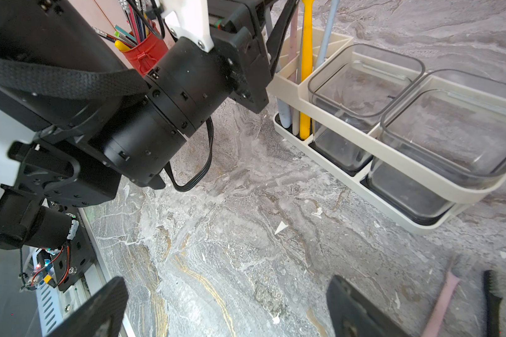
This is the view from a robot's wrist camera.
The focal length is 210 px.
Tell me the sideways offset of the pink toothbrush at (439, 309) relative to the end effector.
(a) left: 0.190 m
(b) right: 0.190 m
(b) right: 0.190 m
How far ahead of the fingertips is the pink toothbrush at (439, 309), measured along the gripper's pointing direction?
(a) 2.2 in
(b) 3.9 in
(a) 2.2 in
